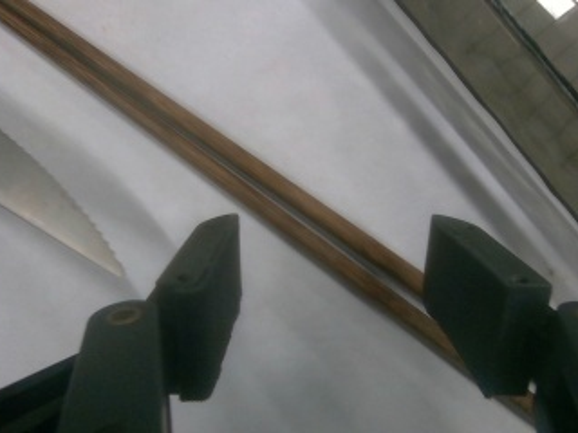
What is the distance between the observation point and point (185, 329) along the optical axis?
0.066 metres

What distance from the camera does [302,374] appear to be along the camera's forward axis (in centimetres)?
12.1

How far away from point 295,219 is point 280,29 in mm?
67

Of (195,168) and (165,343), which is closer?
(165,343)

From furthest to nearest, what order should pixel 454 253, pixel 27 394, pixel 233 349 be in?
pixel 233 349
pixel 454 253
pixel 27 394

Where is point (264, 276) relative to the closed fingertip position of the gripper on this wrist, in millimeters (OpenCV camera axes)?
(-19, 13, 13)

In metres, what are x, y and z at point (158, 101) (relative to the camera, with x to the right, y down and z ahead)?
(-0.043, -0.038, 0.130)

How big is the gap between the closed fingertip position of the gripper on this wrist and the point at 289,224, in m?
0.019

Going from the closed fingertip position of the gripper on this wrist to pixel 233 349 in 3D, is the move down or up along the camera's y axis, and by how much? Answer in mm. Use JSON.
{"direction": "down", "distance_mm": 34}

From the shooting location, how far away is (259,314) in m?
0.123

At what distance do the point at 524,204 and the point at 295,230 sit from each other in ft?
0.262

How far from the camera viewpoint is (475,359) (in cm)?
7.5

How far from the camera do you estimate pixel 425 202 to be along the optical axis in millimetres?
131

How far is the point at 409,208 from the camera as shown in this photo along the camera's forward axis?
0.131 meters

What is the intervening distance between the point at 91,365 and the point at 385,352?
0.094m

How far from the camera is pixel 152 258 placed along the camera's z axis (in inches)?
4.87

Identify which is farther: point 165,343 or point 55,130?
point 55,130

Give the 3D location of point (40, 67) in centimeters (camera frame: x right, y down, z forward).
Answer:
(-8.1, -4.9, 13.0)

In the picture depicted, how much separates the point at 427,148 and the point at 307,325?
0.236 feet

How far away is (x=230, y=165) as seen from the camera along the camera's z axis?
0.421 feet

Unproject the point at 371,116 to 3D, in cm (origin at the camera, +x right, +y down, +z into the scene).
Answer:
(2.8, -3.5, 13.5)

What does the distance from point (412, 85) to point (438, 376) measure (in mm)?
98

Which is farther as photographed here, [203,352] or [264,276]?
[264,276]

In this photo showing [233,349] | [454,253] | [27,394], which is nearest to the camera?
[27,394]

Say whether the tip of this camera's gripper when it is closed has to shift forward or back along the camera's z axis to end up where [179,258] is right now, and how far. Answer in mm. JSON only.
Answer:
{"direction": "back", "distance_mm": 36}

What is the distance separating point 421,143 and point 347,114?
2.7 cm

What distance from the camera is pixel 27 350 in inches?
4.62
